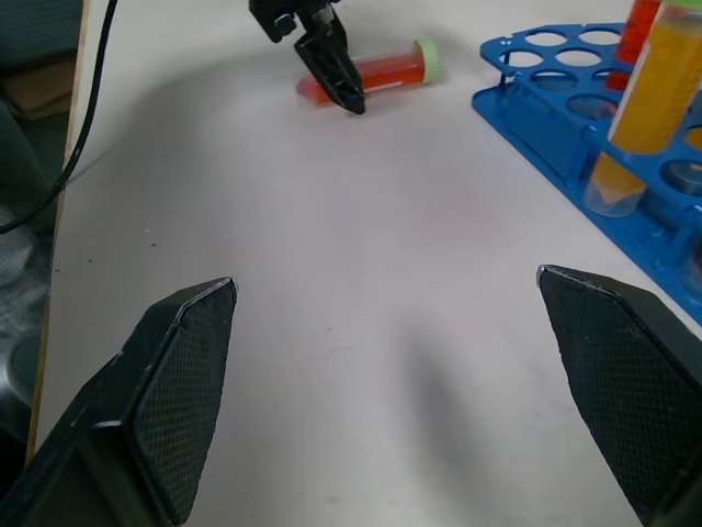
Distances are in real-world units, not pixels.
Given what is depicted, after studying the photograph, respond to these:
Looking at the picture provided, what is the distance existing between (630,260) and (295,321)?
0.178m

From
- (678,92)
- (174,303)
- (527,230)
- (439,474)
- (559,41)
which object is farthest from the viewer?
(559,41)

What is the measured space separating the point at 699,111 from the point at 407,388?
22.0cm

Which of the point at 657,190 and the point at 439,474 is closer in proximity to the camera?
the point at 439,474

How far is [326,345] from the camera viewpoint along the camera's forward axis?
20.3cm

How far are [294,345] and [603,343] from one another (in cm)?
14.7

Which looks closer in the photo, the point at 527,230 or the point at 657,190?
the point at 657,190

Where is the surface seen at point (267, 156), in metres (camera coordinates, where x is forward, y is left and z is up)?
(0.304, 0.054, 0.074)

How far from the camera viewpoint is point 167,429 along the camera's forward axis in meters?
0.063

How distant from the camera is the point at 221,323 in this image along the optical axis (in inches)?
3.48

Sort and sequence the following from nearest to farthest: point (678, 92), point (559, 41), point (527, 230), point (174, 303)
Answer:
point (174, 303)
point (678, 92)
point (527, 230)
point (559, 41)

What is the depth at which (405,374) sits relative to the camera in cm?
19.0

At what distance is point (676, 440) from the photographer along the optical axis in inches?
2.36

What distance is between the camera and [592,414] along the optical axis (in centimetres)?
7.9

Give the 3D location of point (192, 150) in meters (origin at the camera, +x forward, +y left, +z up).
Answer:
(0.313, 0.110, 0.080)

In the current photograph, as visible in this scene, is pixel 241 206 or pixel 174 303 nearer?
pixel 174 303

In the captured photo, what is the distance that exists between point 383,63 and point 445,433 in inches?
11.06

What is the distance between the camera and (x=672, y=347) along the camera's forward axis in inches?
2.47

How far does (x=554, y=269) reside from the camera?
92mm

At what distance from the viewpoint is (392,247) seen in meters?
0.239

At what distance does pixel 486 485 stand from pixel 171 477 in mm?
132

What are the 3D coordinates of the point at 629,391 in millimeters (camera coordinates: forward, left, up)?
(69, -46, -21)

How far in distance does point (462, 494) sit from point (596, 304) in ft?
0.364
